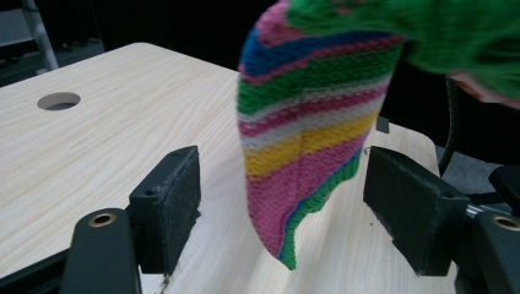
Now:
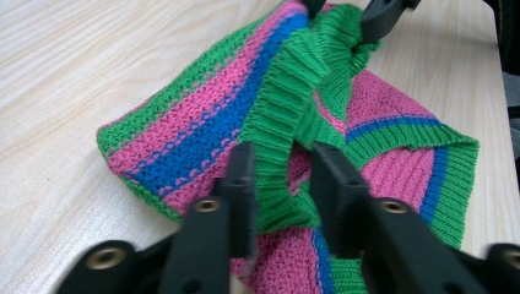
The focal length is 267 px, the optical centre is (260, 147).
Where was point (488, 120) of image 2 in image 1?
hidden
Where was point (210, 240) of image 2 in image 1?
on the gripper
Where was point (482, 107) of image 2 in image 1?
hidden
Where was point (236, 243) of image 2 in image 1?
on the gripper
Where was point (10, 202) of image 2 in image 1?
out of view
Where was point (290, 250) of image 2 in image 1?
out of view
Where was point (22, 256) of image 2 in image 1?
out of view
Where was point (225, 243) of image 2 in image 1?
on the gripper
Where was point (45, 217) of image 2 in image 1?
out of view
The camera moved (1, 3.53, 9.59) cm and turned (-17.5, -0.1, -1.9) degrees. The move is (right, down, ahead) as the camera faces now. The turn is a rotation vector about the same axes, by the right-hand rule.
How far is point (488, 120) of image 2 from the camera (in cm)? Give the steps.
In image 1: hidden, so can't triangulate
Depth by eye ~ 20.3 cm
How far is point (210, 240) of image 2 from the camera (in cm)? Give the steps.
In image 1: it moves with the camera, so can't triangulate
Depth by eye ~ 5.6 cm
